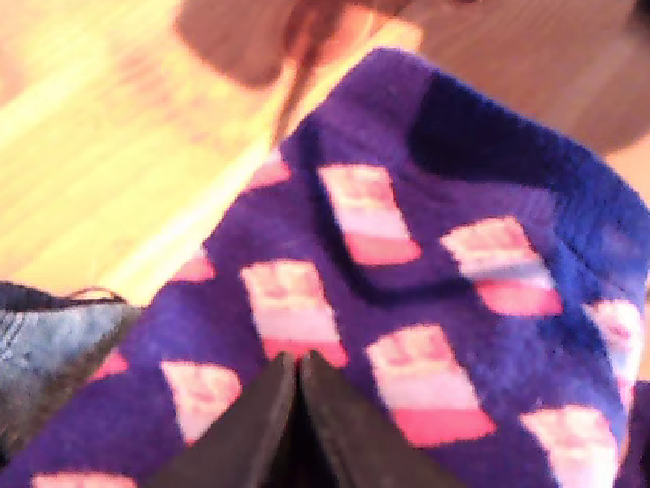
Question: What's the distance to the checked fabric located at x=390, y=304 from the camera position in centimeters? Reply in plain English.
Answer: I'd say 13.5 cm.

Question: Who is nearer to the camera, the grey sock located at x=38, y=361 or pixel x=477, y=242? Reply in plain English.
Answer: The grey sock located at x=38, y=361 is the nearer one.

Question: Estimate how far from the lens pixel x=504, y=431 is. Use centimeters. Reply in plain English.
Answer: It's 12.0 cm away.

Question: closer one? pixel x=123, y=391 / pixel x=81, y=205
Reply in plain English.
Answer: Pixel x=123, y=391 is the nearer one.

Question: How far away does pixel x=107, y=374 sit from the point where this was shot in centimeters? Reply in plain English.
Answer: 11.7 cm or so.

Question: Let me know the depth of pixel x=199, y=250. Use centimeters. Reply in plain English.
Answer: Its depth is about 14.0 cm.

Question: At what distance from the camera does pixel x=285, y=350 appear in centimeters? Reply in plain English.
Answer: Depth: 13.1 cm.

